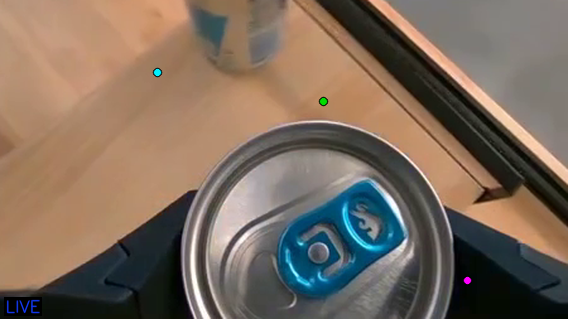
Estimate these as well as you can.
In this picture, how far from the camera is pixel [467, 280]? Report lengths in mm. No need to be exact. 76
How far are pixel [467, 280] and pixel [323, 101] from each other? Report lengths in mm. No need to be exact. 179
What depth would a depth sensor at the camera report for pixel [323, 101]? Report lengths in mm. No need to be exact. 245
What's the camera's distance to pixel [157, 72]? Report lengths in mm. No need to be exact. 242
